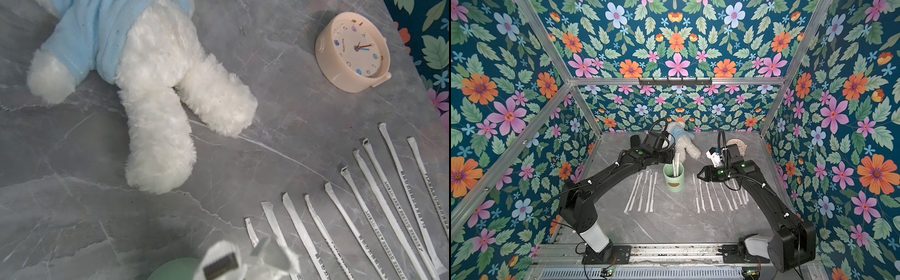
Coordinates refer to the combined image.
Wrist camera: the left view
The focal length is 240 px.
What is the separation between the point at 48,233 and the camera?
228mm

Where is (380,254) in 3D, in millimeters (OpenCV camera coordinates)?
(229, 159, 349)

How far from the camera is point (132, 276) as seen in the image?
238 millimetres

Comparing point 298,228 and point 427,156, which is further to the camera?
point 427,156

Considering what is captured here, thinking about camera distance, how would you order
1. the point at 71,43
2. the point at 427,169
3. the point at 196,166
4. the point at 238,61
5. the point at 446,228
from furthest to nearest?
1. the point at 427,169
2. the point at 446,228
3. the point at 238,61
4. the point at 196,166
5. the point at 71,43

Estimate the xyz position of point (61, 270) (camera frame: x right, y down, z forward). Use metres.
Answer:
(-0.161, 0.120, 0.221)

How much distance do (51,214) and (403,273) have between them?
1.539ft

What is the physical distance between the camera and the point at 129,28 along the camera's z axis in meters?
0.218

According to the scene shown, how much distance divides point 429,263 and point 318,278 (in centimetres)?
21.0

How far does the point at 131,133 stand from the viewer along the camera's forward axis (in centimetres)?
24.2

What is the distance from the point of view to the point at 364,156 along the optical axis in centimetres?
40.1

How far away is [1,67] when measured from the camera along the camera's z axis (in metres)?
0.265

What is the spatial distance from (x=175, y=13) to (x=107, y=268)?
0.246 meters

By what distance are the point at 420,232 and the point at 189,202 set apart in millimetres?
381

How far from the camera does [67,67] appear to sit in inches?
8.91

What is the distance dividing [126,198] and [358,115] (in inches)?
15.36

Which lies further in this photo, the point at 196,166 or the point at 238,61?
the point at 238,61

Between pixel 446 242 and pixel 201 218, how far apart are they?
16.60 inches

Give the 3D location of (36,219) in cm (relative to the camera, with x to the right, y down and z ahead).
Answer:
(-18.7, 7.5, 22.8)

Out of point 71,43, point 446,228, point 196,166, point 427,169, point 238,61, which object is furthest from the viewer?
point 427,169

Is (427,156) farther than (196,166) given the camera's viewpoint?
Yes

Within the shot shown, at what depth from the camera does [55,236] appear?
0.229 metres

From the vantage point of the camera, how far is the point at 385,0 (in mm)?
619
